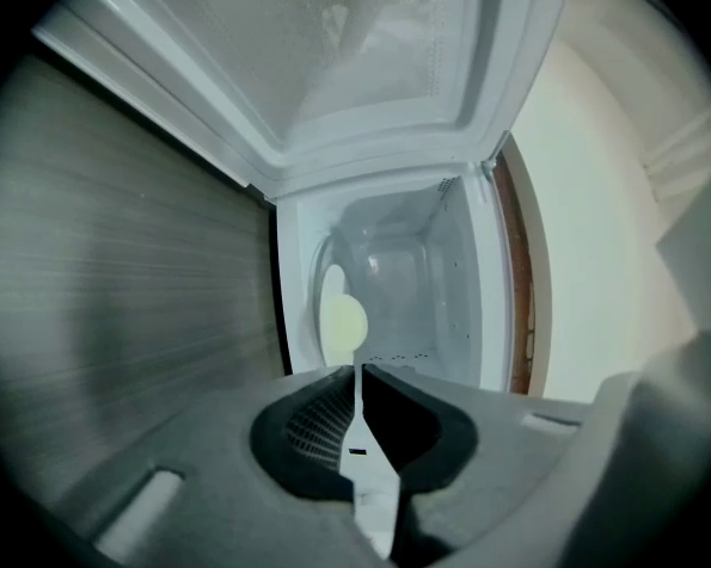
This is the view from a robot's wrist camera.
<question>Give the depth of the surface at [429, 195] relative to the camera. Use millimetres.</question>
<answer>199 mm.</answer>
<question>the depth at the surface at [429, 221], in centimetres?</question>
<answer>Roughly 30.9 cm.</answer>
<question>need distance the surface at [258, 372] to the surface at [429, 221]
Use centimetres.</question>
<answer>approx 34.9 cm</answer>
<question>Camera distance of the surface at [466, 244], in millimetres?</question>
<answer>I'd estimate 169 mm.</answer>
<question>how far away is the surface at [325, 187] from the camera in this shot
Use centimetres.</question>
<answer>About 17.8 cm from the camera.</answer>
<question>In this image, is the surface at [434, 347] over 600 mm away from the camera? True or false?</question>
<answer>false</answer>
